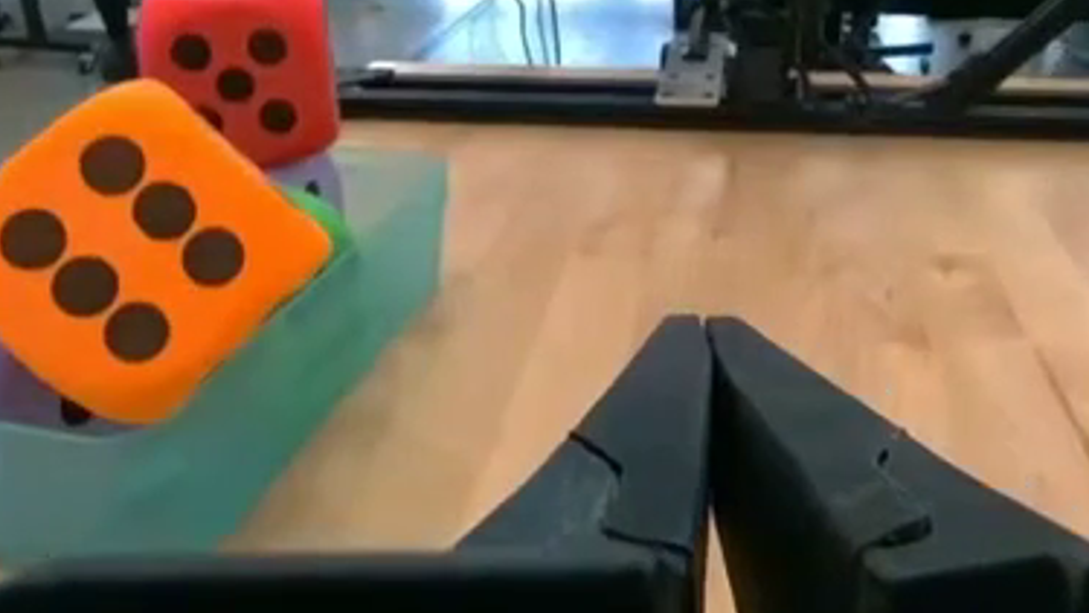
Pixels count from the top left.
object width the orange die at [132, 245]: 84 millimeters
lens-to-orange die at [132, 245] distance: 277 millimeters
